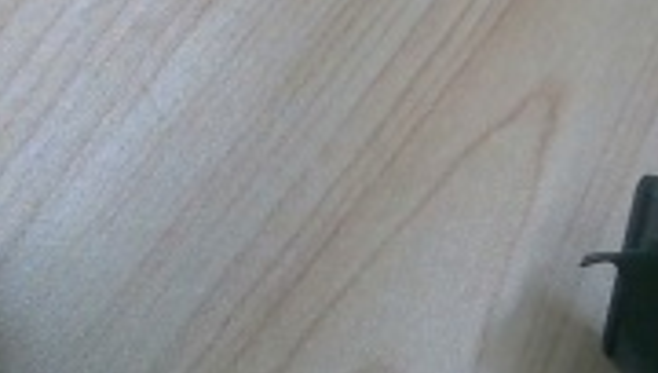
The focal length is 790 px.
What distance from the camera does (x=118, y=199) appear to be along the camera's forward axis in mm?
104

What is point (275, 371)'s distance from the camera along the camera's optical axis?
97mm

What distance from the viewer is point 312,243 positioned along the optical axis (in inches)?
4.14

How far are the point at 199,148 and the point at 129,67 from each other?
0.017 metres

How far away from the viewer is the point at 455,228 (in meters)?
0.109

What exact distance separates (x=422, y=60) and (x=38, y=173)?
0.058m

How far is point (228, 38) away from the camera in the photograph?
0.390ft

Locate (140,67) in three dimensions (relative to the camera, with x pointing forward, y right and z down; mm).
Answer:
(114, -28, -17)

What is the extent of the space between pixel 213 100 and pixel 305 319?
0.114ft

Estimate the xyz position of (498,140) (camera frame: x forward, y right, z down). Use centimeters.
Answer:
(11.6, 2.3, -0.6)

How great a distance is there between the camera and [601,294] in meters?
0.108

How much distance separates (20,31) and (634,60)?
92 millimetres

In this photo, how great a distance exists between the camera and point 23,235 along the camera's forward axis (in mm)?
100

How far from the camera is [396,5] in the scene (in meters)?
0.126

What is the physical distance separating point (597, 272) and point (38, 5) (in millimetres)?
88

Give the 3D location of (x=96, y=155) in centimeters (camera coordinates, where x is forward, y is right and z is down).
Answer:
(10.7, -3.2, -0.4)

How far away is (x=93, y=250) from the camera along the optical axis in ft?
0.329
